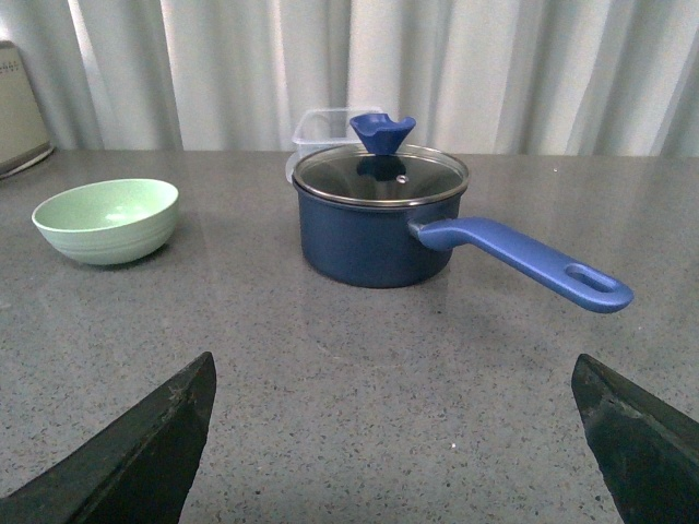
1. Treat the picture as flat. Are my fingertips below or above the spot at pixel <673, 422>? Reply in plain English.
The fingertips appear above the spot at pixel <673, 422> in the picture.
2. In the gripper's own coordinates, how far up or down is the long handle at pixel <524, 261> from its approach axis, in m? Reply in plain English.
The up/down move of the end effector in its own frame that lines it up with the long handle at pixel <524, 261> is 0.058 m down.
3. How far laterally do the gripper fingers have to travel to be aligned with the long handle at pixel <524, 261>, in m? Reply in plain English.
The side-to-side move that centers the gripper on the long handle at pixel <524, 261> is 0.096 m right.
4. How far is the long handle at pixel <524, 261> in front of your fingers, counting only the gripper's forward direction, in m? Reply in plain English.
The fingertips would draw even with the long handle at pixel <524, 261> after a forward move of 0.152 m.
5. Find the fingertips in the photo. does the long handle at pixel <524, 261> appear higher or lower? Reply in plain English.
The long handle at pixel <524, 261> is higher in the photo.
